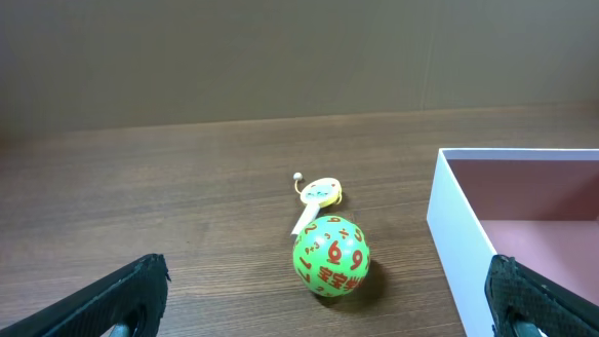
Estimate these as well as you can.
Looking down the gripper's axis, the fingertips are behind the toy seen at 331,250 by 5 inches.
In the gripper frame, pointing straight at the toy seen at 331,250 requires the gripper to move down.
